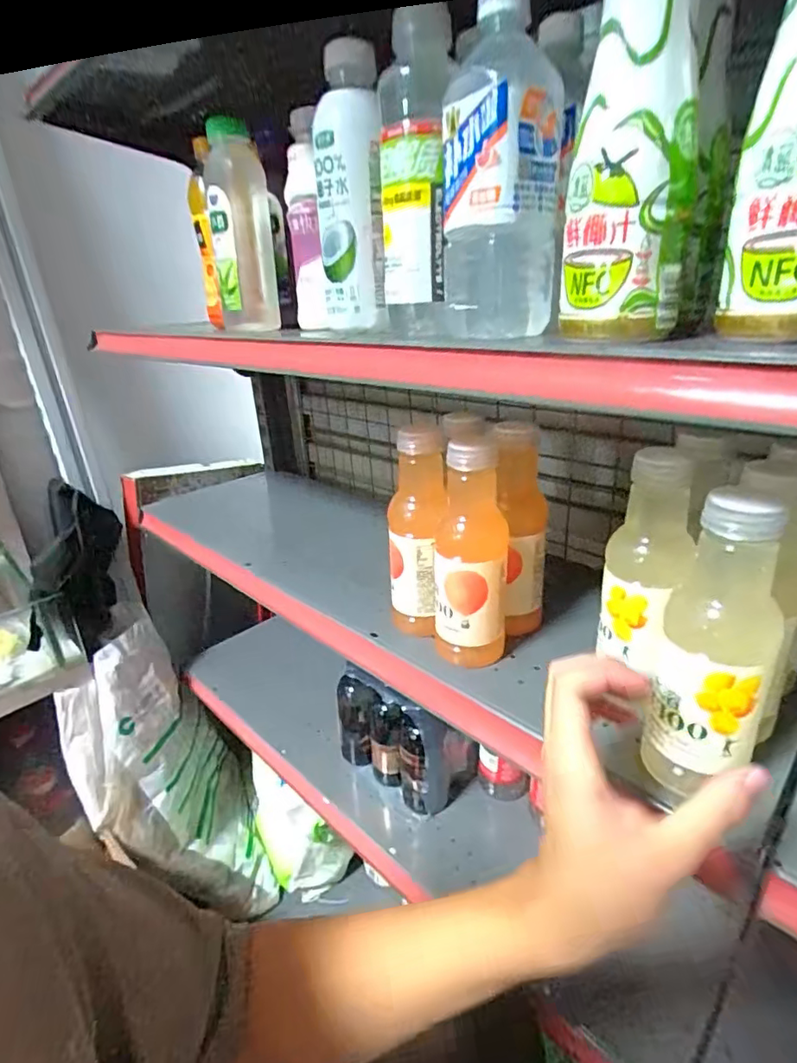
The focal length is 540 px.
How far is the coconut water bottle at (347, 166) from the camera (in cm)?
45.9
